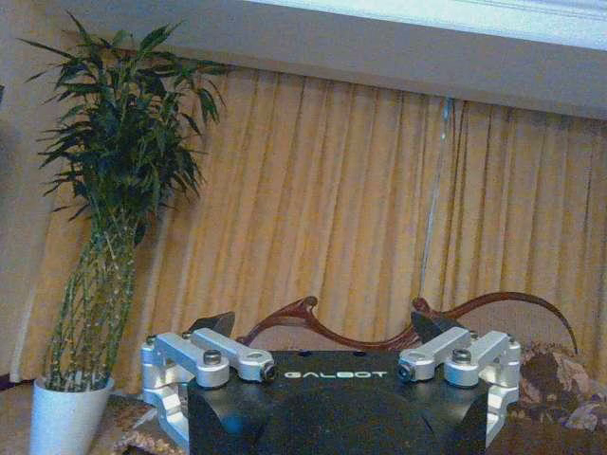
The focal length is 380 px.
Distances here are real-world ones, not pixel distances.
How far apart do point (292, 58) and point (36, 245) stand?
203.2cm

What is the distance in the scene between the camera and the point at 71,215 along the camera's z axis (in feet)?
8.091

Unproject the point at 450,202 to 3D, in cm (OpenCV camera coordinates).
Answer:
(96.4, -19.9, 248.2)

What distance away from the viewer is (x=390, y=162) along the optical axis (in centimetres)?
250.8

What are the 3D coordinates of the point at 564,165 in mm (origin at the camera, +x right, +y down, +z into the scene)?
(1769, -456, 2525)

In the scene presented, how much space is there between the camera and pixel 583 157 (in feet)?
8.308

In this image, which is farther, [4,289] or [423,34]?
[4,289]

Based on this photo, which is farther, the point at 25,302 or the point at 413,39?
the point at 25,302

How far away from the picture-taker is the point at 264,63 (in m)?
2.440

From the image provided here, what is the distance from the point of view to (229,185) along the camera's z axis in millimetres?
2501

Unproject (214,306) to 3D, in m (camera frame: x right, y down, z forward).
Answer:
(-0.586, 0.483, 2.421)

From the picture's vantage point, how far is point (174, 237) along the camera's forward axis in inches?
96.91

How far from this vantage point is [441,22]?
177.8cm

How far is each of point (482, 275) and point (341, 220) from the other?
0.993 metres

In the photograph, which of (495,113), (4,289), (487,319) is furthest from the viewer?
(495,113)

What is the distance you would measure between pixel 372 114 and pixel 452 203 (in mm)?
811

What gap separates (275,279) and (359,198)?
0.770 meters

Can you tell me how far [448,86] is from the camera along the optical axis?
92.34 inches

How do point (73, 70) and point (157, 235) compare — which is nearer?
point (73, 70)

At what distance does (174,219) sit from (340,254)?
1122 millimetres

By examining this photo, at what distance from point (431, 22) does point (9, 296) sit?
2.824 metres

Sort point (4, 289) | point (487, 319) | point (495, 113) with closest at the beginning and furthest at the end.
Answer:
point (487, 319) → point (4, 289) → point (495, 113)

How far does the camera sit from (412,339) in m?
1.780
